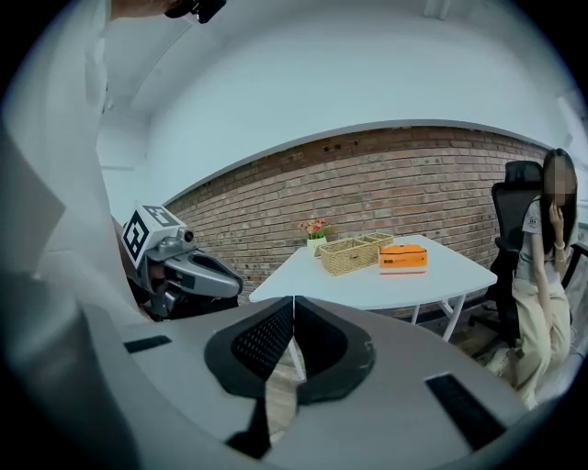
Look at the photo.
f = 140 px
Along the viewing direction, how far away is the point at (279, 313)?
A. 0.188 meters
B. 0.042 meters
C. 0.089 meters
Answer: C
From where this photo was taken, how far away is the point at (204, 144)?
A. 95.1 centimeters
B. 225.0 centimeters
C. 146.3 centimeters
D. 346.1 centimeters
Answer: A
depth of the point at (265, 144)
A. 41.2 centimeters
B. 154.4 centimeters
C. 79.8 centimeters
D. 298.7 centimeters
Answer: C
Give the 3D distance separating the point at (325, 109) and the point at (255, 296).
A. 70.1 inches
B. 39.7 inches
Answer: B
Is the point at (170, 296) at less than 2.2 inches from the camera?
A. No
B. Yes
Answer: A
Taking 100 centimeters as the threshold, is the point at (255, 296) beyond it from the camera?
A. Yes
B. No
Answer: B
